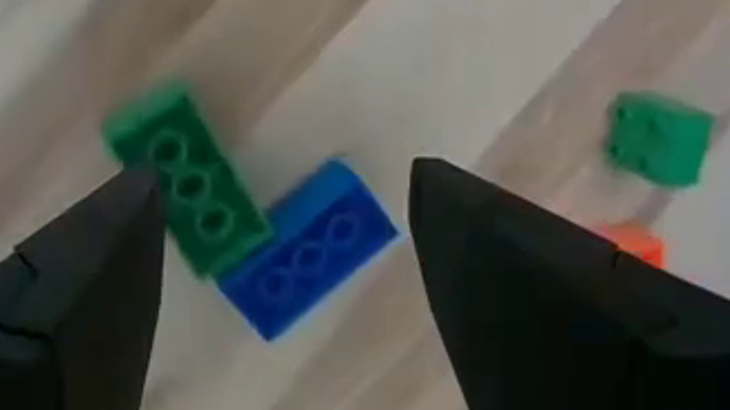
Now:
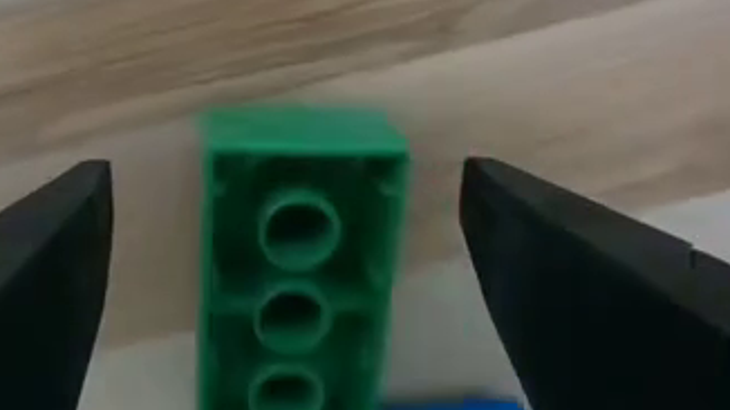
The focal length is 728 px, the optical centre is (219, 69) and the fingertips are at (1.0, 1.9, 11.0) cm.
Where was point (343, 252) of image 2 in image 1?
[194, 147]
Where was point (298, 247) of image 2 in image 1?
[173, 159]
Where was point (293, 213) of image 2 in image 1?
[161, 145]
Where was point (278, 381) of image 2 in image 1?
[210, 220]
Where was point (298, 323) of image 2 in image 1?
[196, 190]
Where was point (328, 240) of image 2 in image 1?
[182, 150]
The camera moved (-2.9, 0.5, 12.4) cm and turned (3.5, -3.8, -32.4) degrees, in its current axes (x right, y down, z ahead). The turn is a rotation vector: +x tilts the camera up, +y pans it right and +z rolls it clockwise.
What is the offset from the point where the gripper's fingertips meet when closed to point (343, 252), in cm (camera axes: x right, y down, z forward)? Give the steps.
Same point in image 1: (194, 147)
Lens distortion: small
With the camera's turn undone = (194, 147) rotated by (-3.5, 3.8, 32.4) degrees = (189, 177)
Parallax in x = 189 - 343 = -154 px
Pixels from centre = 189 - 219 = -30 px
Depth = (focal length * move right - pixels from centre * move ahead) / parallax = (728 * (-2.9) - (-30) * 12.4) / (-154) = (-2111.2 - (-372)) / (-154) = -1739.2 / (-154) = 11.3 cm
Right of the camera = (x - centre x) * depth / focal length = (343 - 219) * 11.3 / 728 = 1.9 cm
Down from the camera = (y - centre y) * depth / focal length = (252 - 69) * 11.3 / 728 = 2.8 cm
From the fingertips = (right, down, depth) - fingertips = (1.9, 2.8, 11.3) - (1.0, 1.9, 11.0) = (0.9, 0.9, 0.3) cm
Between the fingers? yes
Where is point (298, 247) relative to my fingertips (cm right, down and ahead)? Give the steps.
Same point in image 1: (173, 159)
Lens distortion: small
With the camera's turn undone = (173, 159) rotated by (-3.5, 3.8, 32.4) degrees = (165, 176)
Parallax in x = 165 - 298 = -133 px
Pixels from centre = 165 - 219 = -54 px
Depth = (focal length * move right - pixels from centre * move ahead) / parallax = (728 * (-2.9) - (-54) * 12.4) / (-133) = (-2111.2 - (-669.6)) / (-133) = -1441.6 / (-133) = 10.8 cm
Right of the camera = (x - centre x) * depth / focal length = (298 - 219) * 10.8 / 728 = 1.2 cm
Down from the camera = (y - centre y) * depth / focal length = (247 - 69) * 10.8 / 728 = 2.6 cm
From the fingertips = (right, down, depth) - fingertips = (1.2, 2.6, 10.8) - (1.0, 1.9, 11.0) = (0.2, 0.7, -0.2) cm
Between the fingers? yes
